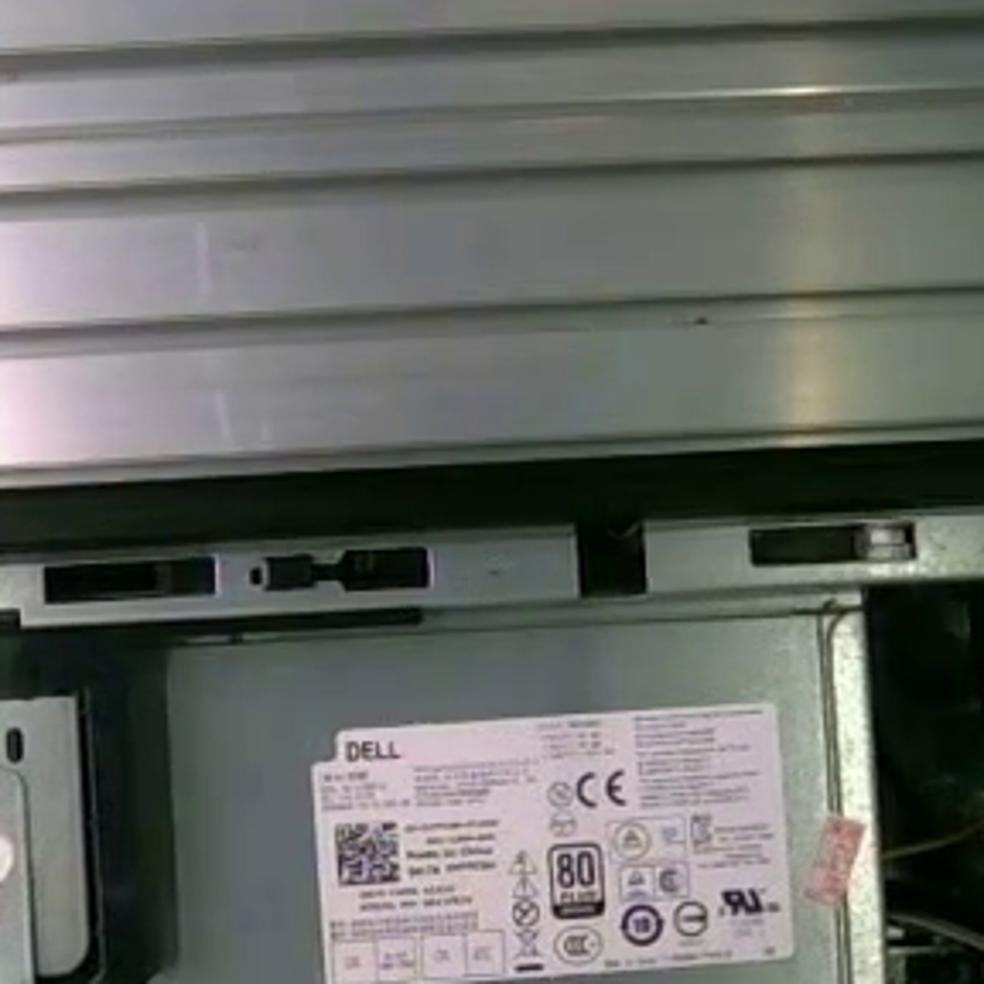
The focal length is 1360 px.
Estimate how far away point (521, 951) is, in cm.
22.1
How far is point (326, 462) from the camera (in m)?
0.382
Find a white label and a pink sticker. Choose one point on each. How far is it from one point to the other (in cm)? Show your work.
White label: pixel (534, 845), depth ≈ 22.2 cm
Pink sticker: pixel (845, 831), depth ≈ 22.3 cm
Offset across the image ≈ 5.2 cm
Depth offset = 22.3 - 22.2 = 0.1 cm
Distance = √(offset across the image² + depth offset²) = √(5.2² + 0.1²) = 5.2 cm
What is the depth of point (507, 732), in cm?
22.2
